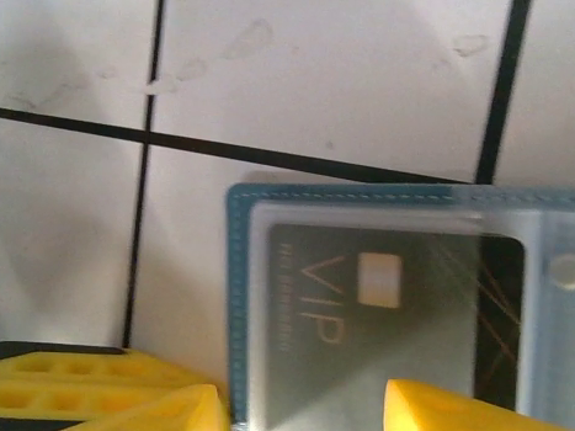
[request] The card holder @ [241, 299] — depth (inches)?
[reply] 4.9 inches
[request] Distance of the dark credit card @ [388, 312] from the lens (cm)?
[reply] 10.1 centimeters
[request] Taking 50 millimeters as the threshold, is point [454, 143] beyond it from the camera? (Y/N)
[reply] Y
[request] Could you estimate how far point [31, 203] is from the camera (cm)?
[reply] 18.5 centimeters
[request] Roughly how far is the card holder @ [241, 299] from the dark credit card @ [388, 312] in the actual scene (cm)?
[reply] 4.0 centimeters
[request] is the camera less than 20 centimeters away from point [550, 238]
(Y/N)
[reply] Y
